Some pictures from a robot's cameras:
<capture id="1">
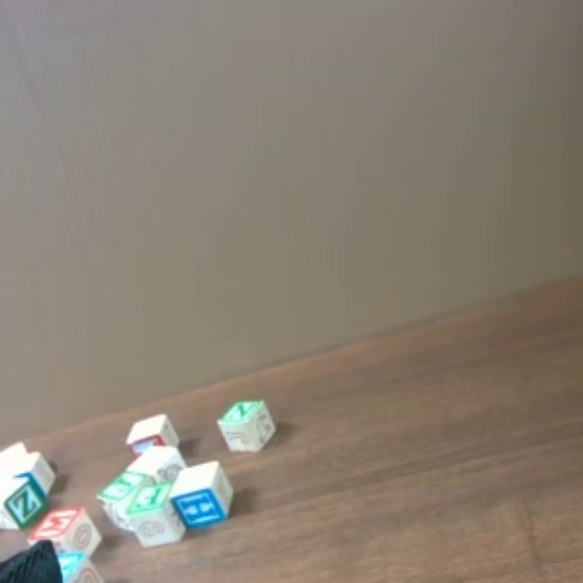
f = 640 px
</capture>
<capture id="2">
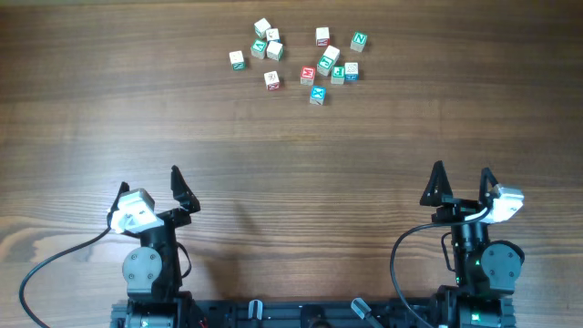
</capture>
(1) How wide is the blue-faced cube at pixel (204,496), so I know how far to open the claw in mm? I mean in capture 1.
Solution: 41 mm
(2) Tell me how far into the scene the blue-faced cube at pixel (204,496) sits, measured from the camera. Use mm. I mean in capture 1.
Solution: 429 mm
